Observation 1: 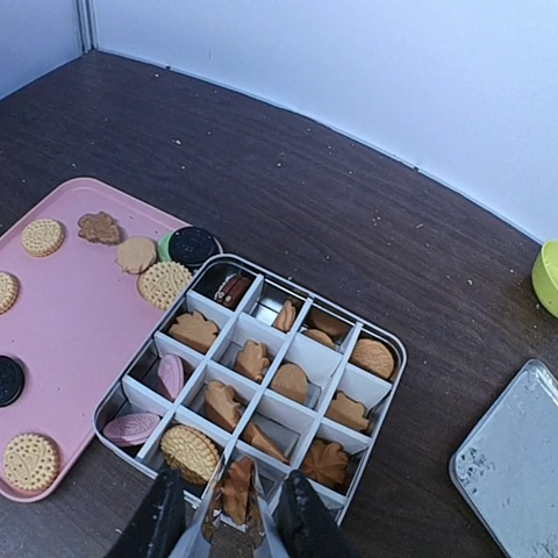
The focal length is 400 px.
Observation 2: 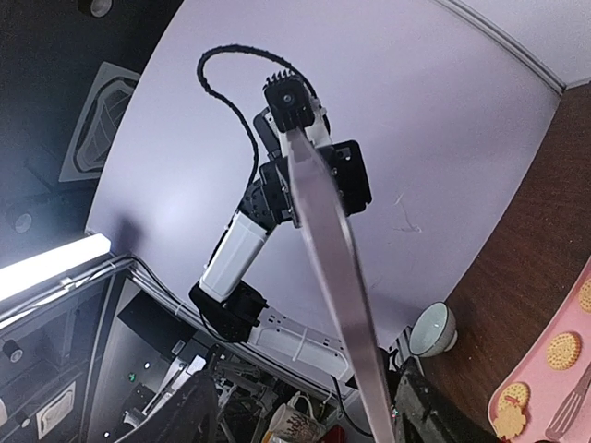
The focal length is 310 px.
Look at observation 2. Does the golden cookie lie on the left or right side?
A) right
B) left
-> A)
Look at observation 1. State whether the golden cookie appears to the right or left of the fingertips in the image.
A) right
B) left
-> B)
